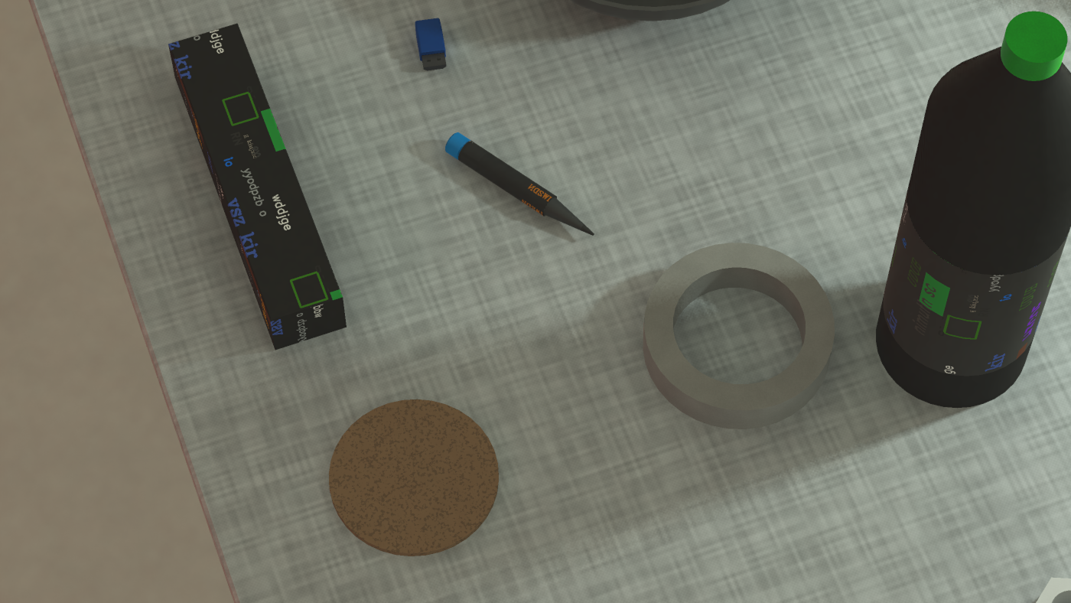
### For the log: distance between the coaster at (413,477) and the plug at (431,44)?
0.9 feet.

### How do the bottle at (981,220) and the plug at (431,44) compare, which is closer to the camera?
The bottle.

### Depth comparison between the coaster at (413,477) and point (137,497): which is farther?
Point (137,497).

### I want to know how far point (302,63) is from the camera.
5.6 feet.

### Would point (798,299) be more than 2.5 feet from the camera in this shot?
Yes.

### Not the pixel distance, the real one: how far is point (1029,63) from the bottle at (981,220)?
0.4 feet.

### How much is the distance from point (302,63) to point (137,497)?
3.0 feet.

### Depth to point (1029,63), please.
4.4 feet.

